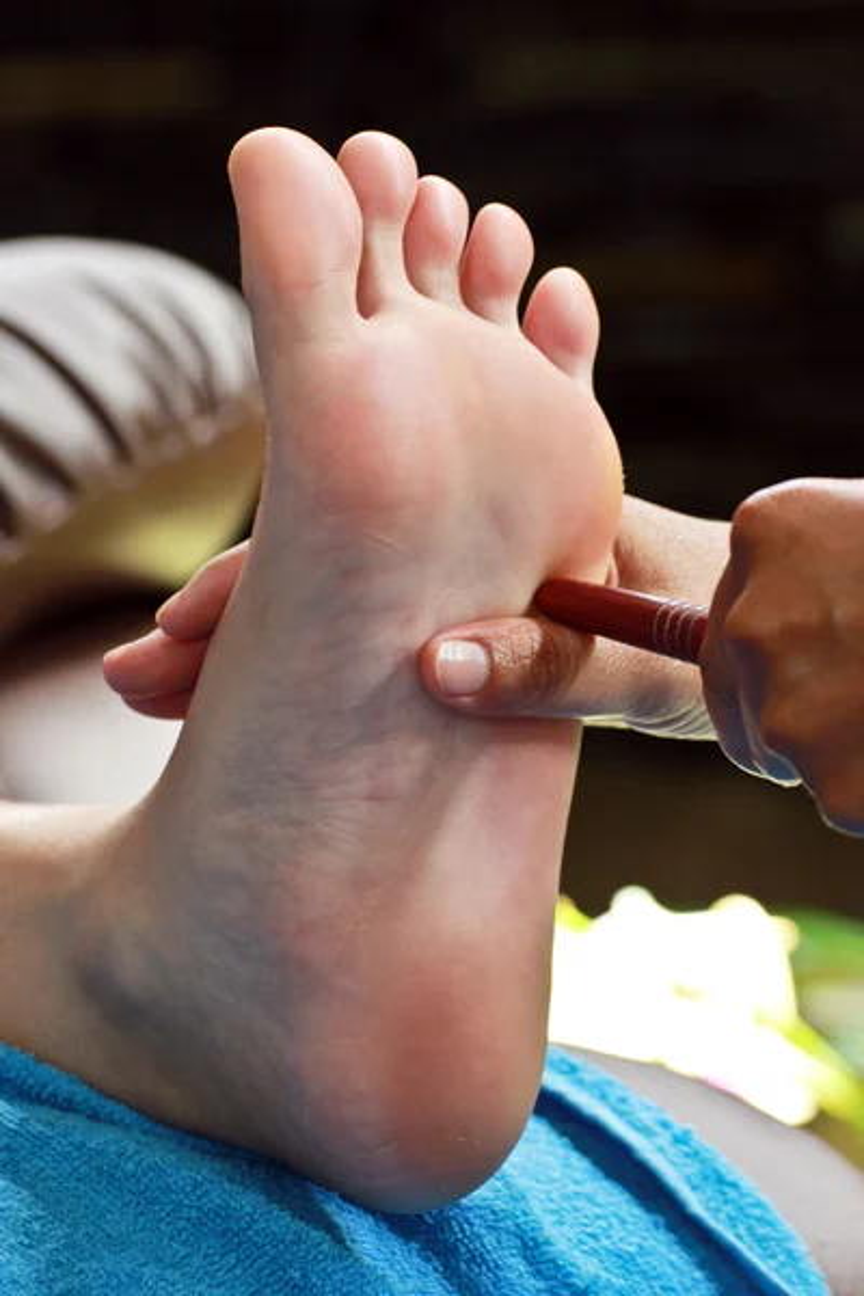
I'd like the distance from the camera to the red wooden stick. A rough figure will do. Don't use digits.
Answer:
twenty-four inches
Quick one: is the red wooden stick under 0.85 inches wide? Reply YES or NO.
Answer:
YES
